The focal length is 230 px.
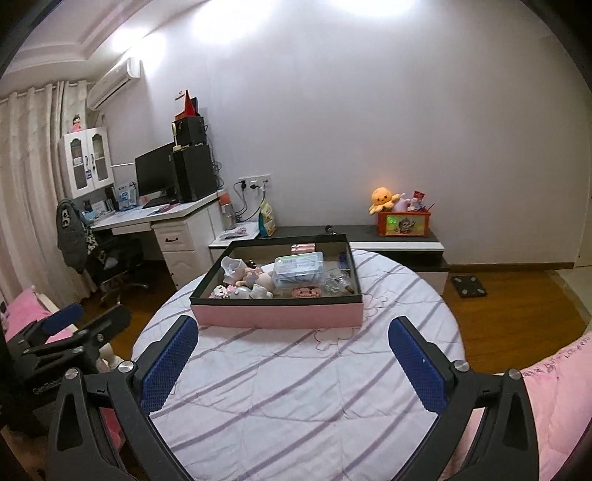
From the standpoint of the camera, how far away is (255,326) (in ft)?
1.17

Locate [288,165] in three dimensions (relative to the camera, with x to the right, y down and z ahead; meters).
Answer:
(-0.026, -0.602, 1.485)

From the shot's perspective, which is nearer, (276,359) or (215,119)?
(276,359)

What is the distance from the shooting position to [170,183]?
61.24 inches

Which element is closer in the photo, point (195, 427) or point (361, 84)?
point (195, 427)

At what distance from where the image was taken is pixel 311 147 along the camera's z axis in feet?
4.57

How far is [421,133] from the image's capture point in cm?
117.1

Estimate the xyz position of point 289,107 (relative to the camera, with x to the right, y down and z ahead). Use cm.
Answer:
(-1.5, -97.3, 129.4)

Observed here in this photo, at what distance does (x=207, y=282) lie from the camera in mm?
414

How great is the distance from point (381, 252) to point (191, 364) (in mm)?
1144

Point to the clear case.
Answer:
[299, 272]

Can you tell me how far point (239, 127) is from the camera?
1.42m

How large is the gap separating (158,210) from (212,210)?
1.302 feet

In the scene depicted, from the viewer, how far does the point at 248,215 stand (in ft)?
5.58

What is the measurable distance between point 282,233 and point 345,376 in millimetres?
1335

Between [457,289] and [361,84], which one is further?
[457,289]

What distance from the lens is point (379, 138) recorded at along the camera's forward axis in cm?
126.3

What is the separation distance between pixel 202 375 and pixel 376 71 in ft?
5.58
